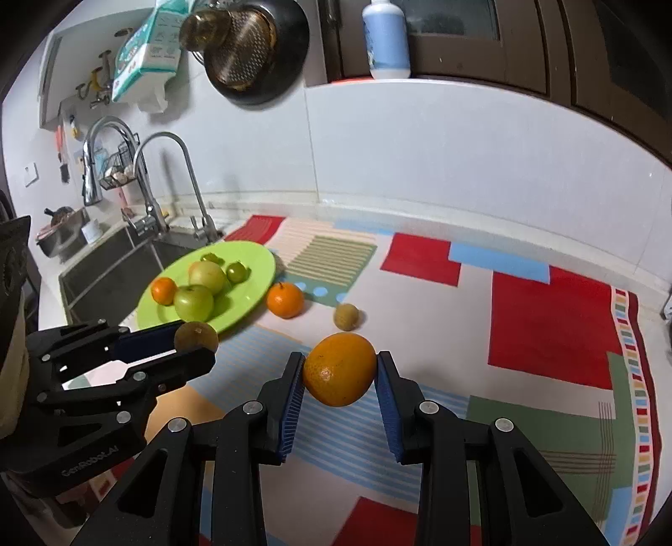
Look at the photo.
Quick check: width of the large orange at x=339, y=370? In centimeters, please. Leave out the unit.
3.4
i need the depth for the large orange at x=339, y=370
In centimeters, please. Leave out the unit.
10.2
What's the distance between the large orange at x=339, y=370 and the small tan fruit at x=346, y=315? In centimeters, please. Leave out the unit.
15.4
